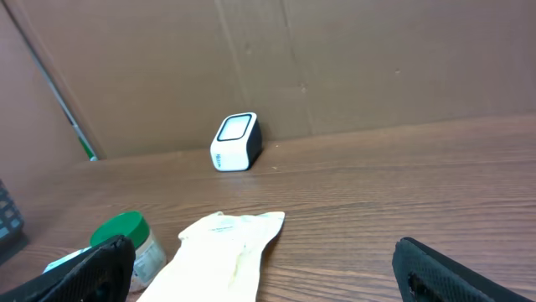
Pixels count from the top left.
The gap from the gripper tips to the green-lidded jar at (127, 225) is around 30.8 centimeters.
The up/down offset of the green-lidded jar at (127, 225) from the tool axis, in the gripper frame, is 15.7 centimeters down.
